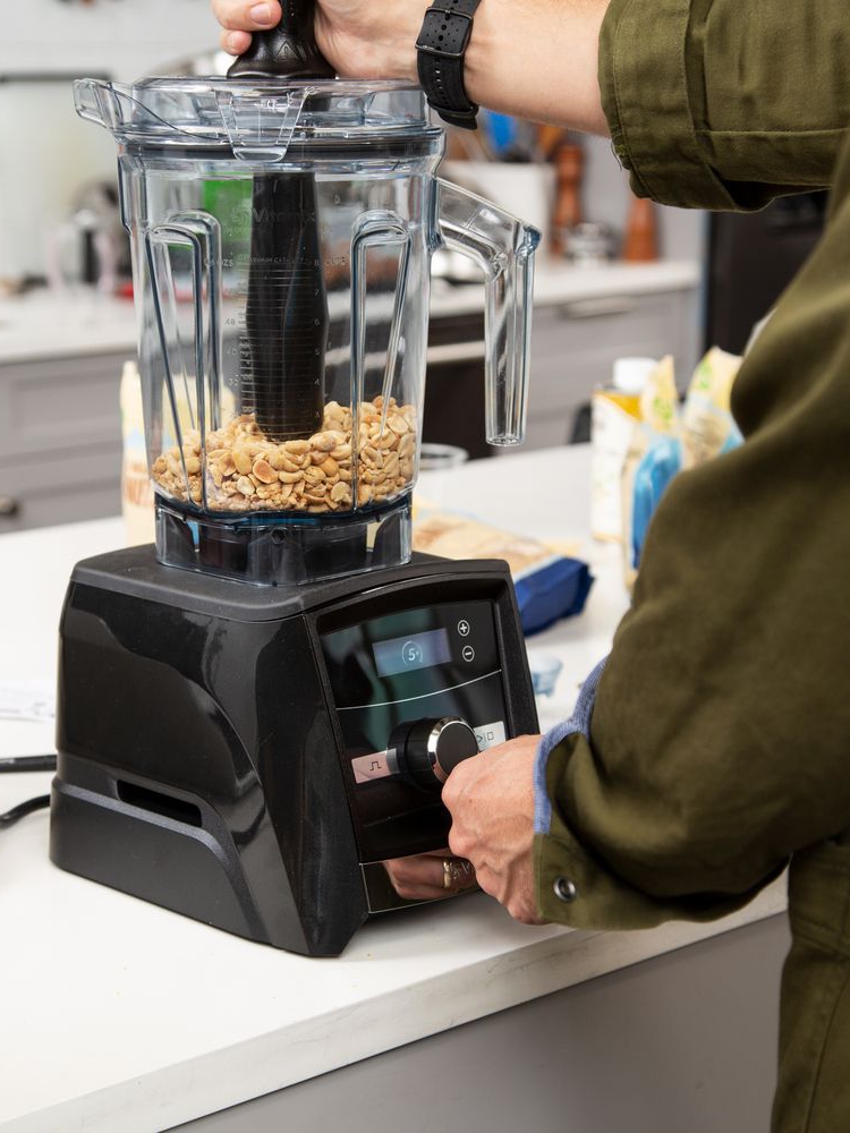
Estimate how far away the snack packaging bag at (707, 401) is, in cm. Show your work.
Opposite edges: (711, 348), (711, 458)
Real size ≈ 10.9 cm
Size in the image = 458 − 348 = 110 px
Focal length ≈ 1690 px
Depth = focal length × real size / size in the image = 1690 × 10.9 / 110 = 167.5 cm
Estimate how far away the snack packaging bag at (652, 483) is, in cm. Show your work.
Opposite edges: (673, 361), (627, 586)
Real size ≈ 21.6 cm
Size in the image = √((673 − 627)² + (586 − 361)²) = 230 px
Depth = focal length × real size / size in the image = 1690 × 21.6 / 230 = 158.7 cm
